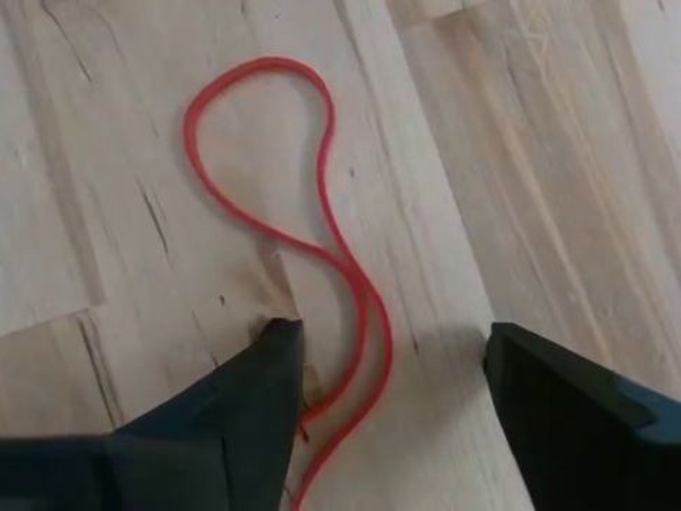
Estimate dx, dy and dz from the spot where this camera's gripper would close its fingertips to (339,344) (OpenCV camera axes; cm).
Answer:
(-1.5, 0.0, -1.1)

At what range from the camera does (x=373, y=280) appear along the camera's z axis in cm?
9.8

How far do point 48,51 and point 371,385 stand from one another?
0.327 ft

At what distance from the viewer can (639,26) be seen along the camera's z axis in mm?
99

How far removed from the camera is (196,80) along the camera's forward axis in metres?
0.100

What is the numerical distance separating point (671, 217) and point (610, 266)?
0.057 ft

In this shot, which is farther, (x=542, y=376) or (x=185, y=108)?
(x=185, y=108)

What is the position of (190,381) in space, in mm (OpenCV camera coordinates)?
(-31, 26, 98)

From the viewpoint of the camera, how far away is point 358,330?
0.320 ft

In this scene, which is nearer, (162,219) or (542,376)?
(542,376)

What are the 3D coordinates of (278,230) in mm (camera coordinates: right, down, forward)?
(-13, -5, 99)

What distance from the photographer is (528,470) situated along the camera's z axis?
85mm

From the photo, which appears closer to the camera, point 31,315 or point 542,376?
point 542,376

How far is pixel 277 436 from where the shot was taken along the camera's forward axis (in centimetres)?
8.1

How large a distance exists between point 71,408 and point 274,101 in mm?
78

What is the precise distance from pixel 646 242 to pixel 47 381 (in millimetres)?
131

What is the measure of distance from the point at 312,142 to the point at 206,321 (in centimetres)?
4.4

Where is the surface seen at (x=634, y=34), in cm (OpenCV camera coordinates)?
(6.5, -4.9, 9.8)

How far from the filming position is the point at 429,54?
99 mm

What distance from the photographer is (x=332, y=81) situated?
100mm

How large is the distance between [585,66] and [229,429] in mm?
101

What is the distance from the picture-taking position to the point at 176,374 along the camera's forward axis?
0.098 m

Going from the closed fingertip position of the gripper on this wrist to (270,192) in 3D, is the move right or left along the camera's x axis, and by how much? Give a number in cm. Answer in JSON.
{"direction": "left", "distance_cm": 3.0}

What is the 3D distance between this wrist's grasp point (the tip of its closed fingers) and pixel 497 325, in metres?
0.023

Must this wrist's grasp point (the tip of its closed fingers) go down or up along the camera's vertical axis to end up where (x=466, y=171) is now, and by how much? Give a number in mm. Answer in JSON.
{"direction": "up", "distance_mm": 37}
